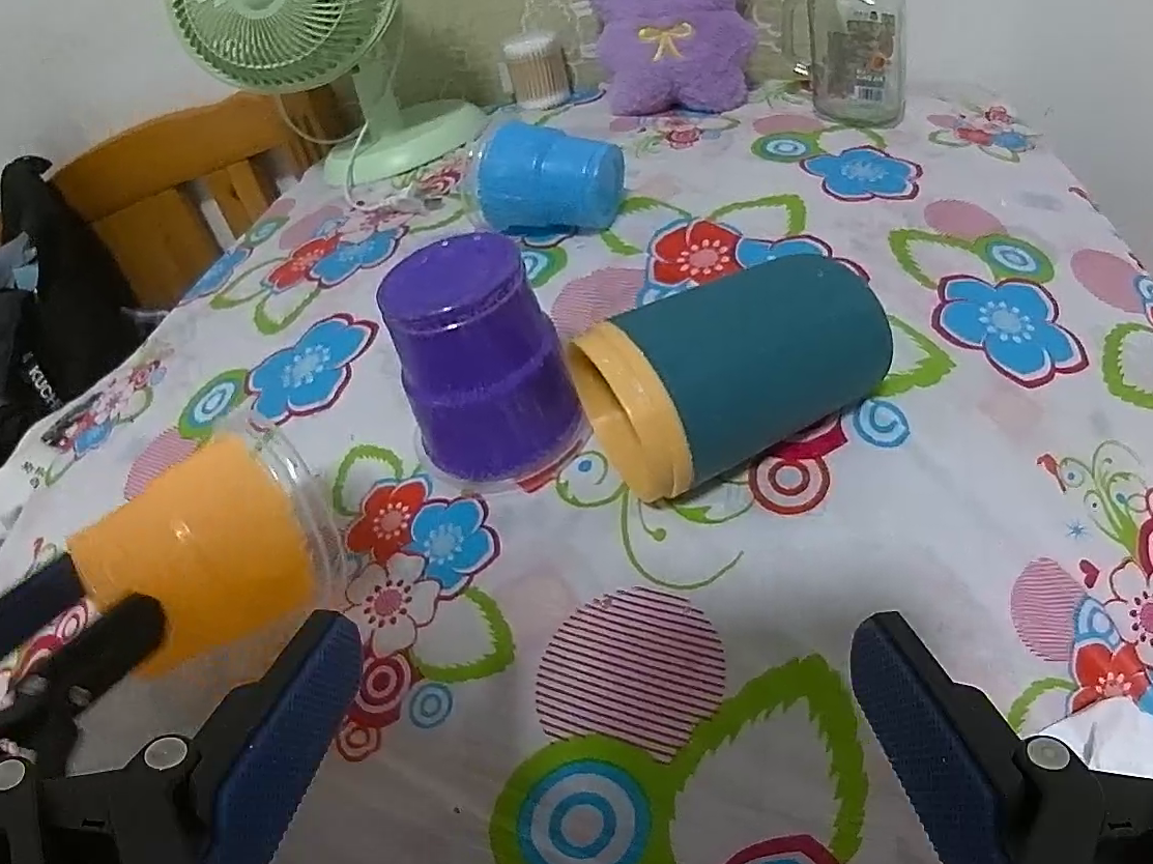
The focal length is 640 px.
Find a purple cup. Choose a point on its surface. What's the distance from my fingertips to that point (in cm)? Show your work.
Where the fingertips would meet: pixel (611, 618), depth: about 12.9 cm
Purple cup: pixel (486, 384), depth: about 21.7 cm
Forward = object depth - fingertip depth = 21.7 - 12.9 = 8.8 cm
Right of the fingertips: about -4.2 cm
Down from the fingertips: about -5.6 cm
Distance = sqrt(forward^2 + right^2 + down^2) = sqrt(8.8^2 + (-4.2)^2 + (-5.6)^2) = 11.2 cm
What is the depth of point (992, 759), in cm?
6.6
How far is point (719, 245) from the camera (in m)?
0.338
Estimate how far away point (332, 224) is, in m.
0.468
